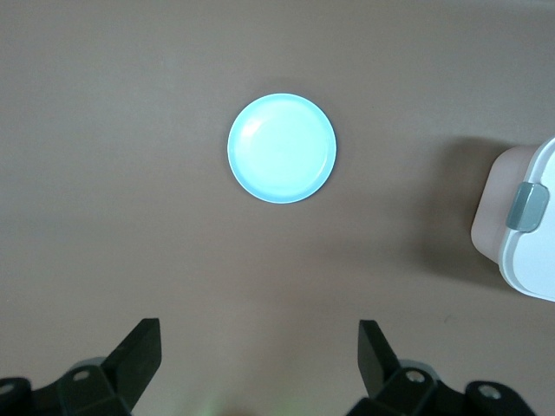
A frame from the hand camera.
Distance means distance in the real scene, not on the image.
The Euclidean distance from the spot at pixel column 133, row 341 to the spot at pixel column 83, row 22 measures 634 mm.
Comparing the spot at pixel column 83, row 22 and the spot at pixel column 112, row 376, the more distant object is the spot at pixel column 83, row 22.
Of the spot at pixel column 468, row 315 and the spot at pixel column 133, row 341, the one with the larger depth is the spot at pixel column 468, row 315.
